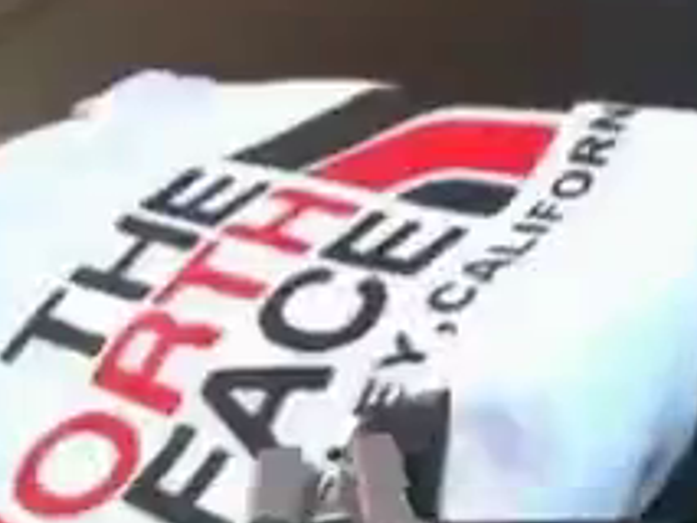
Prompt: Relative to the camera, is the point at (449, 341) farther off than the point at (665, 17)?
1. No
2. Yes
Response: 1

Prompt: Which of the two, the point at (600, 178) or the point at (636, 44), is further from the camera?
1. the point at (636, 44)
2. the point at (600, 178)
Response: 1

Prompt: Along the camera's viewing axis, how much farther is the point at (322, 17) than the point at (201, 371)?
1. 0.215 m
2. 0.112 m
Response: 1

Prompt: distance from the point at (201, 371) to the point at (449, 341)?
1. 0.074 m
2. 0.183 m
3. 0.117 m
Response: 1

Prompt: Depth of the point at (571, 34) from the viewer?
1. 0.397 m
2. 0.198 m
3. 0.098 m
Response: 1

Prompt: Work out how far the point at (636, 44) is from the point at (571, 34).
1. 0.057 m
2. 0.032 m
3. 0.099 m
Response: 2

